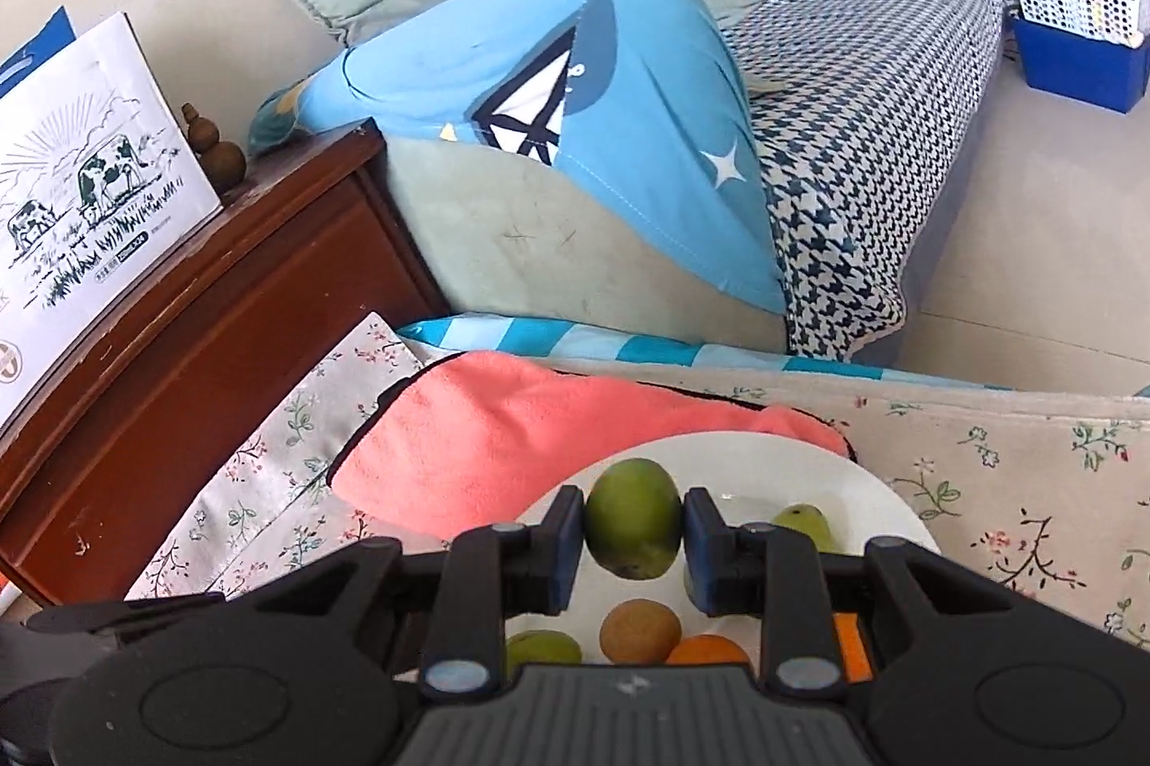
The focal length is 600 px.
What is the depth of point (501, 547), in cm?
9.4
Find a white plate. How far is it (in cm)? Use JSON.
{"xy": [752, 474], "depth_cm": 25.9}
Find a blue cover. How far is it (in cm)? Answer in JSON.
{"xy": [592, 66], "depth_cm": 27.7}
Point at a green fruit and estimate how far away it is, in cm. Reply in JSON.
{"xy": [632, 524], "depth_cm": 12.8}
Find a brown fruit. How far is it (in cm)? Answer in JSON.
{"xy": [641, 629], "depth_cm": 20.5}
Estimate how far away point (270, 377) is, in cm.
41.2
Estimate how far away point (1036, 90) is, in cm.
120.0
